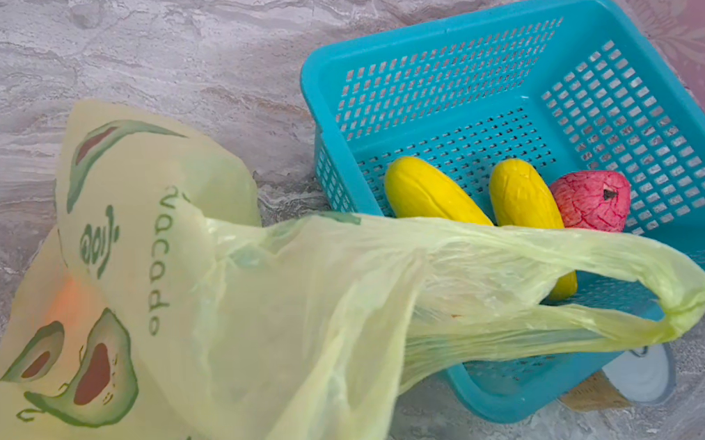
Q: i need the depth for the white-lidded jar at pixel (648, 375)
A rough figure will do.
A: 0.40 metres
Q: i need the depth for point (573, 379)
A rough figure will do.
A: 0.31 metres
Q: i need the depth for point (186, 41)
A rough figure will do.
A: 0.43 metres
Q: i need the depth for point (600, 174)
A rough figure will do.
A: 0.46 metres
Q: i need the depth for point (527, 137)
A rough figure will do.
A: 0.54 metres
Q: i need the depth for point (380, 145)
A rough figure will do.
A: 0.46 metres
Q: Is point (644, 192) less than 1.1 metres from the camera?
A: yes
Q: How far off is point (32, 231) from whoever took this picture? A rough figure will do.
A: 0.32 metres
